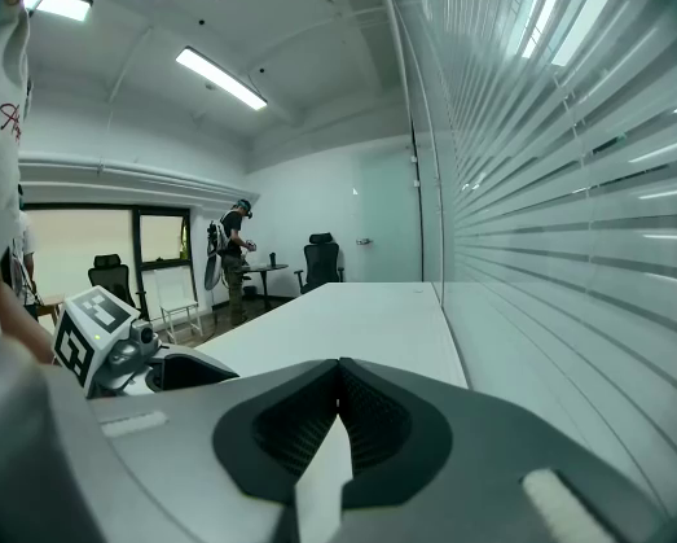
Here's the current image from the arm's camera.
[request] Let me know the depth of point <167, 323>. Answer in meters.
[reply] 2.26 metres
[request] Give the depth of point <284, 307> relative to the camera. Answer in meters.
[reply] 0.76 metres
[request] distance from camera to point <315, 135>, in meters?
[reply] 2.89 metres
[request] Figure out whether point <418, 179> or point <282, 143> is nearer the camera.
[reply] point <418, 179>
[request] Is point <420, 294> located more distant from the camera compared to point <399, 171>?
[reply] no
